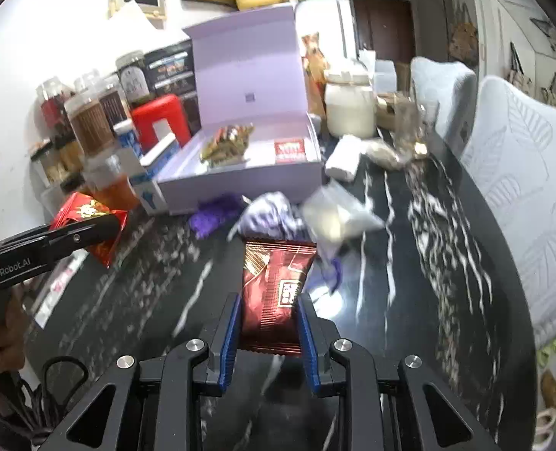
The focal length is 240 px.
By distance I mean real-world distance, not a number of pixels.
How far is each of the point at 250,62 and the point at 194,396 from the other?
0.51 meters

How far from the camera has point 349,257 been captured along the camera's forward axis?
22.7cm

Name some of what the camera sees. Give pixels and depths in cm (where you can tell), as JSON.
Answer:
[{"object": "clear plastic bag", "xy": [339, 215]}, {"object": "open lilac box", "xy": [243, 179], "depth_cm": 28.5}, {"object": "white jar", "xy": [348, 106], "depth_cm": 37.4}, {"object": "lilac pouch", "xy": [269, 214], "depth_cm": 23.7}, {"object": "dark red-brown snack packet", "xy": [274, 294], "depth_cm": 11.7}]

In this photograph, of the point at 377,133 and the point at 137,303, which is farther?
the point at 377,133

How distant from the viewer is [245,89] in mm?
416

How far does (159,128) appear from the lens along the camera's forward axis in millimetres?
352

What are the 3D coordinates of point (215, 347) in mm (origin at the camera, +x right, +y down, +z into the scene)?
(-22, 42, 72)

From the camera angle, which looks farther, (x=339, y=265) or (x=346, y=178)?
(x=346, y=178)

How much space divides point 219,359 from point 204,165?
414 mm

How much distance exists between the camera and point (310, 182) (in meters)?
0.28

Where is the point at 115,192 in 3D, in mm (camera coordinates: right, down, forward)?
(-251, -55, 300)

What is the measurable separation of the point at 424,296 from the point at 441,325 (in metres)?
0.03

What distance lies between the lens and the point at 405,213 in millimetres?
264

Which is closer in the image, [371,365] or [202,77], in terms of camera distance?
[371,365]

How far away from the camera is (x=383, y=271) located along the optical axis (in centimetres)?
20.8

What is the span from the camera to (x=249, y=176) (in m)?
0.28

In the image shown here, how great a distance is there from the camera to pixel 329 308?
18.9 centimetres

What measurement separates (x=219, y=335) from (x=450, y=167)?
1.487ft
